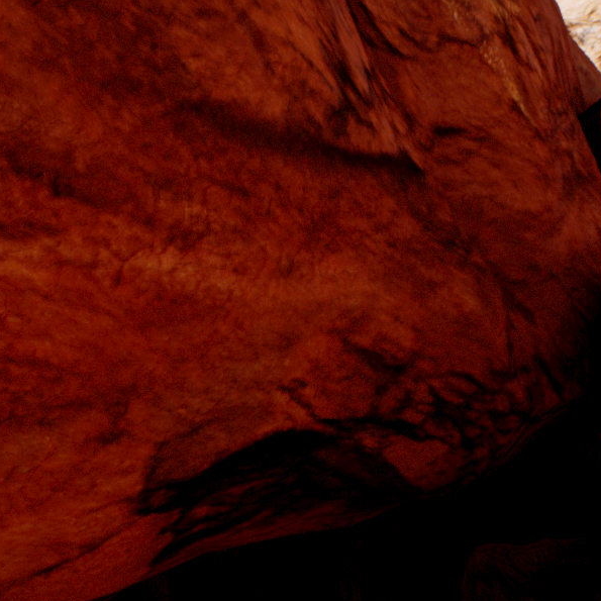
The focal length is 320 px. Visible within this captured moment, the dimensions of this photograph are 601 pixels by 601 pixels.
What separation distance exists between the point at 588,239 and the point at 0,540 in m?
5.80

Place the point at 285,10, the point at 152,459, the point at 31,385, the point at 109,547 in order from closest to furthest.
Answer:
the point at 31,385
the point at 285,10
the point at 152,459
the point at 109,547

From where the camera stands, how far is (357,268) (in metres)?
2.25

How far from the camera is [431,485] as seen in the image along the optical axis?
3.64m

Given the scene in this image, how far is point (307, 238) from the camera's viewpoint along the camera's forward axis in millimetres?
2020

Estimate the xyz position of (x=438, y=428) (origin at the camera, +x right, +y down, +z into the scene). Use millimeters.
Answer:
(1403, 1299, 3237)

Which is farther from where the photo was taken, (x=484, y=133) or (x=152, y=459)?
(x=484, y=133)

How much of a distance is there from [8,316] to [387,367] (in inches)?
94.6

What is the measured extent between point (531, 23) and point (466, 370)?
4.47 meters

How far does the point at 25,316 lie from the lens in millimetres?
1268

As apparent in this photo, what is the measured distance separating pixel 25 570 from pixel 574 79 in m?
9.16

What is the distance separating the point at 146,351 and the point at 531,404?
12.0 feet

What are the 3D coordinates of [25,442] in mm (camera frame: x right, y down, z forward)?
(-1337, 695, 1575)

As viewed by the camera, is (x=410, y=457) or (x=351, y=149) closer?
(x=351, y=149)

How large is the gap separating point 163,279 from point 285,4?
62.9 inches

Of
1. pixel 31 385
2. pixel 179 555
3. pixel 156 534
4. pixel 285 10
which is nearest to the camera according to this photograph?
pixel 31 385

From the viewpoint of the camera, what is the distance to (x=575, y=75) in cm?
567

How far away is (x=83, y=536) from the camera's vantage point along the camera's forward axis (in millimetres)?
2178

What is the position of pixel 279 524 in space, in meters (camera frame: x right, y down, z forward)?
(-0.23, 2.47, 3.52)

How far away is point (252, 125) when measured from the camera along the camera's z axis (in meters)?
1.62

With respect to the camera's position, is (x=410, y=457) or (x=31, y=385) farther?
(x=410, y=457)

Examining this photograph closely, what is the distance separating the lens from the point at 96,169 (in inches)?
49.8

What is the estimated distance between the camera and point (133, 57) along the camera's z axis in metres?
1.29
